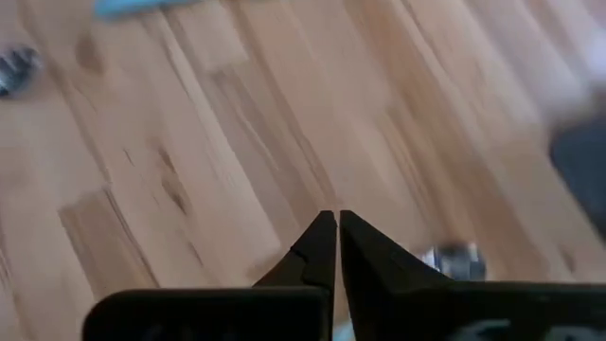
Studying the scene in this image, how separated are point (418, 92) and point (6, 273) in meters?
0.328

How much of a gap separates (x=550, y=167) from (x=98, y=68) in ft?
1.167

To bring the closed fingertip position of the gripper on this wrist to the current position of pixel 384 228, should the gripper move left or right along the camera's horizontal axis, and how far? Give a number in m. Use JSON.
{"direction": "right", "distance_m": 0.045}

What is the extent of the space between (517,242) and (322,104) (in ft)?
0.581

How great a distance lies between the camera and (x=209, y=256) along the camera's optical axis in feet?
0.717

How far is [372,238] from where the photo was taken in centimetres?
8.0

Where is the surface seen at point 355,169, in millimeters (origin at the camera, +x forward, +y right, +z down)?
(229, 35, -2)

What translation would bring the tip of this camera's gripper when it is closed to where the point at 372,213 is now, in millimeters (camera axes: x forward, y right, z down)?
(116, 36, 13)

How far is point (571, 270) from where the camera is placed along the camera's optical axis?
222 millimetres

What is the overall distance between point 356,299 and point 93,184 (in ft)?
0.740

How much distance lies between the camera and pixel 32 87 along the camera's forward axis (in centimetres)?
23.2

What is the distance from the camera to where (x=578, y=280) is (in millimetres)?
221

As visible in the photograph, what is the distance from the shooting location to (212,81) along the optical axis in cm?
23.6

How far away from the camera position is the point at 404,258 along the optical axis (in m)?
0.069

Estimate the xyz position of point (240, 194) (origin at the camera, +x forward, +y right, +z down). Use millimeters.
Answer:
(225, -49, 17)

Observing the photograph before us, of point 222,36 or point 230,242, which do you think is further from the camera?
point 222,36

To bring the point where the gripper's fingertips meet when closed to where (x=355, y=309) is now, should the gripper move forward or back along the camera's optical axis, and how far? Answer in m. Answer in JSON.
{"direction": "back", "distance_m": 0.030}

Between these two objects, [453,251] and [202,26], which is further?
[202,26]

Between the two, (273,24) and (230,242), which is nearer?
(230,242)

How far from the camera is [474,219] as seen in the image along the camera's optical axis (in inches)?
8.89

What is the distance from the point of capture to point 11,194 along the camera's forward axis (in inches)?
8.71

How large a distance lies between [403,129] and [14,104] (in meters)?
0.296

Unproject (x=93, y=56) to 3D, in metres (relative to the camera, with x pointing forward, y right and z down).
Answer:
(0.237, -0.168, -0.090)

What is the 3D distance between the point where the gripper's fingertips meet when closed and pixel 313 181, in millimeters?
119

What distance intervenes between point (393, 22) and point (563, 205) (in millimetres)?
192
